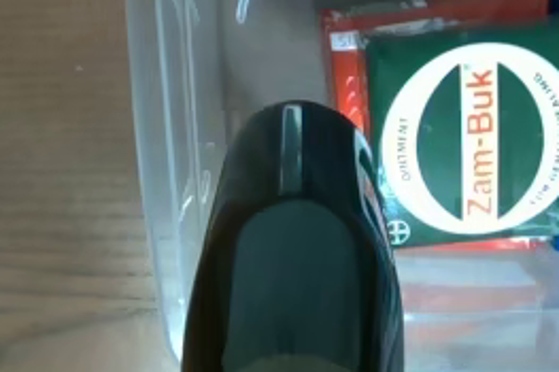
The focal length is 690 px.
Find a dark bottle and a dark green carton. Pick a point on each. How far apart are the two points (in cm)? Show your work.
Dark bottle: pixel (294, 345), depth ≈ 8.9 cm
Dark green carton: pixel (472, 90), depth ≈ 18.5 cm
Offset across the image ≈ 7.2 cm
Depth offset = 18.5 − 8.9 = 9.6 cm
Total distance = √(offset across the image² + depth offset²) = √(7.2² + 9.6²) = 12.0 cm
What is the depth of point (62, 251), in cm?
27.5
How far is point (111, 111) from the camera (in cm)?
25.8
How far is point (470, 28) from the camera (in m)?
0.183
